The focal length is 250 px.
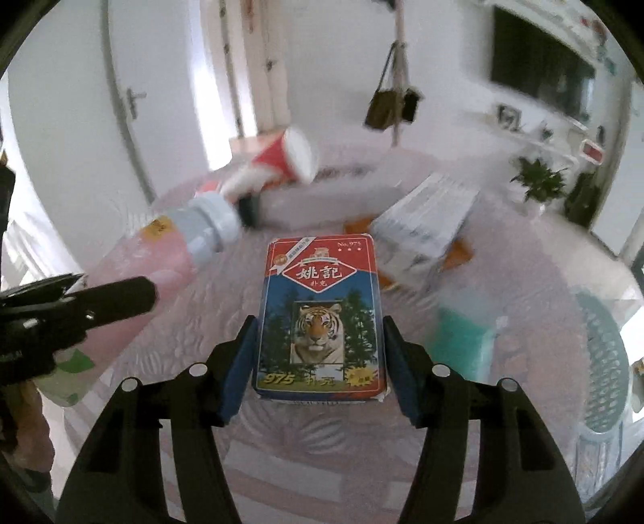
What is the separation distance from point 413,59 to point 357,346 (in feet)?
5.532

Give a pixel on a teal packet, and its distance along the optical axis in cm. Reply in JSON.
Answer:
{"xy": [459, 338], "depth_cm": 13.5}

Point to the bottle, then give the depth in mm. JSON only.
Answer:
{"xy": [161, 258], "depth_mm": 119}

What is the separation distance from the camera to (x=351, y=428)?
124mm

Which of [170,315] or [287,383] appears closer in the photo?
[287,383]

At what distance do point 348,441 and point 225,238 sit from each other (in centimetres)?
14.9

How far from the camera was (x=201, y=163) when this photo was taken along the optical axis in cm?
172.4

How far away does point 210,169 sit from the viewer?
6.223ft

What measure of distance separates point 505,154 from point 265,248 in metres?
1.959

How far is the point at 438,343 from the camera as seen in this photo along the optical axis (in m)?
0.140

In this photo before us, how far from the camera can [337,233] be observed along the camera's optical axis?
0.788ft

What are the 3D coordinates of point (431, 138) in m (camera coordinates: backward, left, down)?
(-1.434, -0.752, -0.847)

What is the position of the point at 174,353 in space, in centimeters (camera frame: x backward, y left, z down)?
(-16.2, 11.7, 7.2)

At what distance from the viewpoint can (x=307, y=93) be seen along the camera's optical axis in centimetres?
137.6

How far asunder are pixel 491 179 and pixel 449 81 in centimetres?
81.8

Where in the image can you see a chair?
(603, 362)

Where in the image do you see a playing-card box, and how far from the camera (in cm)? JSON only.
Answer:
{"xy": [319, 315], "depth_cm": 11.1}

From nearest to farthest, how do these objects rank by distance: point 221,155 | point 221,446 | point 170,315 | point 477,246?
point 221,446
point 170,315
point 477,246
point 221,155

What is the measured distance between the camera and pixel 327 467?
4.25 inches

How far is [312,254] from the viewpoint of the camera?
131 mm

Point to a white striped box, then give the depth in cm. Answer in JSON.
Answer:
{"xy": [430, 217], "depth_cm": 18.2}

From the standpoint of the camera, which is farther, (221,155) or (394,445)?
(221,155)
